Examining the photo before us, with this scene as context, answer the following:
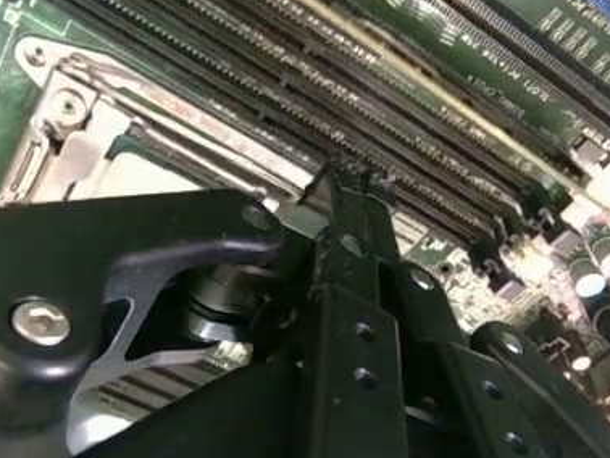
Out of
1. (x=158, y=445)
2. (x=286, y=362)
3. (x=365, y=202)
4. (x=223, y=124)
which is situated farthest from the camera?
(x=223, y=124)

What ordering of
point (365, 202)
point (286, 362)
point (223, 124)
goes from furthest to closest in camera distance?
point (223, 124)
point (365, 202)
point (286, 362)

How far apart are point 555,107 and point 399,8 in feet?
0.156

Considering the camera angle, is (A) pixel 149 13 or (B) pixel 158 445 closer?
(B) pixel 158 445

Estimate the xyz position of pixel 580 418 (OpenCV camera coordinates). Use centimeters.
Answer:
(4.4, 3.0, 10.1)

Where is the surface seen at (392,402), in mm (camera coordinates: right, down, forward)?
(11, 22, 80)

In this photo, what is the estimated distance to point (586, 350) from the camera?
0.198m

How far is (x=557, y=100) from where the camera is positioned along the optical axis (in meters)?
0.152

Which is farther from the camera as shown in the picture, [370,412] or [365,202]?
[365,202]

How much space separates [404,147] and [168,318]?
83 millimetres

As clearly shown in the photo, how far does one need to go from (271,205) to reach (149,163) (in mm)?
34

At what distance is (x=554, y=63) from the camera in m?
0.143

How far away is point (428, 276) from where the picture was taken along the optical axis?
127 mm

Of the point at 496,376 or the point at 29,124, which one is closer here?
the point at 496,376

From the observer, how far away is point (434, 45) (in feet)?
0.500

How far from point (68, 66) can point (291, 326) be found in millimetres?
92

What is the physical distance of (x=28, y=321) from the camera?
68 mm

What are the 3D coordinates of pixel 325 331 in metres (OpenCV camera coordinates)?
(0.003, 0.014, 0.088)

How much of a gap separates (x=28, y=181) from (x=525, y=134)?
0.131 metres

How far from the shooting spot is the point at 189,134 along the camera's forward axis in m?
0.166

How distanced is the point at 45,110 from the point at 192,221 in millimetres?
80

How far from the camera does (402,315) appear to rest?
0.111m

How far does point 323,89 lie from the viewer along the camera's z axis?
0.158m
